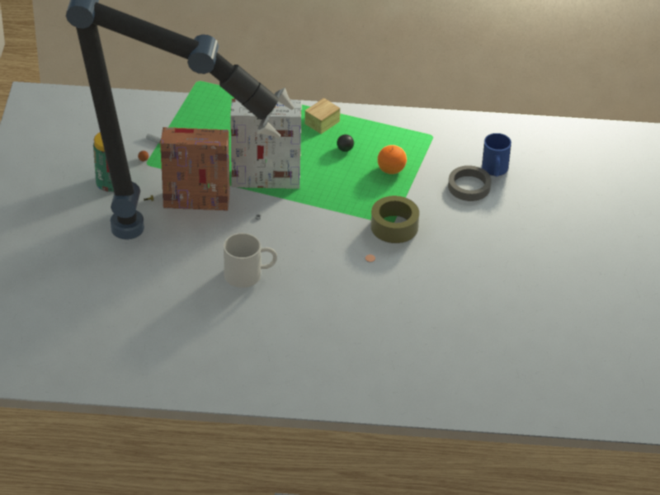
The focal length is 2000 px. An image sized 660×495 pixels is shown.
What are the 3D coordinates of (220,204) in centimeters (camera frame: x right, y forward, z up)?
(-25.3, 464.3, 10.0)

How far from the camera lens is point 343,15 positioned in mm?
5177

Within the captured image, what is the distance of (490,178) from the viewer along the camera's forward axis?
4.725 m

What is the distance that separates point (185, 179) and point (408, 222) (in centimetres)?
52.2

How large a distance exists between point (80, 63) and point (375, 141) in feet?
3.131

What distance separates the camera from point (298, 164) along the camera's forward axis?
183.70 inches

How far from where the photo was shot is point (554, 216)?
15.320ft

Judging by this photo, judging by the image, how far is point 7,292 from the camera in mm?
4446

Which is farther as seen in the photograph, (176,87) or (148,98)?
(176,87)

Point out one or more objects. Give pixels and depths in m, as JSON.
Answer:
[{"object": "mug", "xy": [497, 153], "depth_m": 4.720}, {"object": "box", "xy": [266, 151], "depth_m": 4.638}]

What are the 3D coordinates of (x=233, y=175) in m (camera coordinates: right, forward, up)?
(-0.225, 4.690, 0.169)

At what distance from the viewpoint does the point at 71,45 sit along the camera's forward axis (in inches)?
209.11

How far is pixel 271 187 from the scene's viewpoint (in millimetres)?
4716

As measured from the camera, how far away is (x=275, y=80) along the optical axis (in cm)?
534.2

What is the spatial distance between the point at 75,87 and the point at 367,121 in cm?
73.3

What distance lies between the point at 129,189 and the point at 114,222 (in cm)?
10.9

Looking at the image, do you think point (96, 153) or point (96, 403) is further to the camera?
point (96, 153)

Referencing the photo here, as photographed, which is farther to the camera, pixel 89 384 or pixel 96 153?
pixel 96 153
